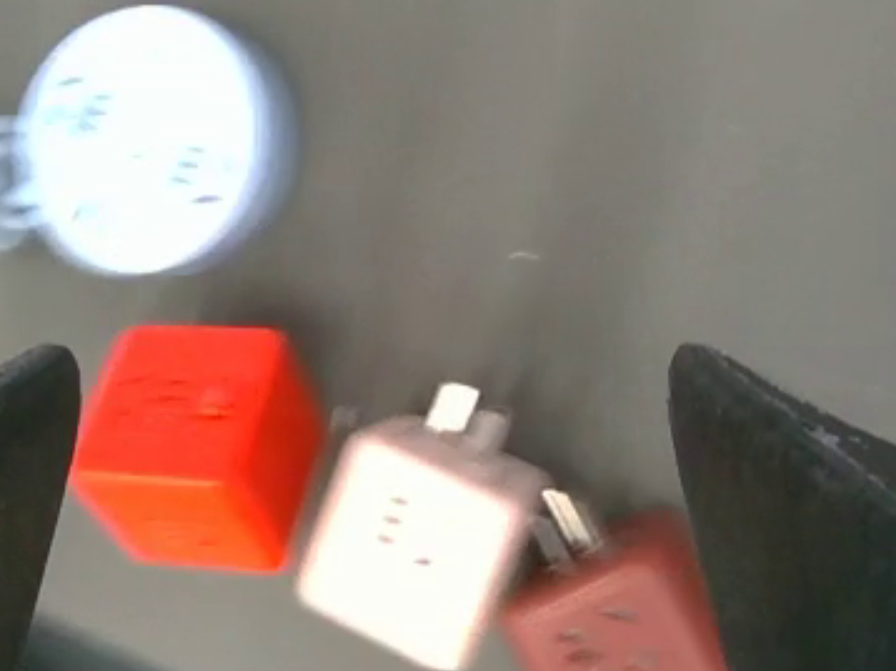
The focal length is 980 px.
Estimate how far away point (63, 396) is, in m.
0.14
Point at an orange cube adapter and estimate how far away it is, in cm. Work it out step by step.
Location: (201, 424)
Endpoints: (187, 565), (209, 325)
Apparent size = sqrt((209 - 187)^2 + (565 - 325)^2) = 241 px
Real size ≈ 8.1 cm
Distance = focal length * real size / apparent size = 980 * 8.1 / 241 = 32.9 cm
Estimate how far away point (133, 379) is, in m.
0.33
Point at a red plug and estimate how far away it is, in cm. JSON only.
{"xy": [611, 632], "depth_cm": 27.6}
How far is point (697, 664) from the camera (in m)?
0.27
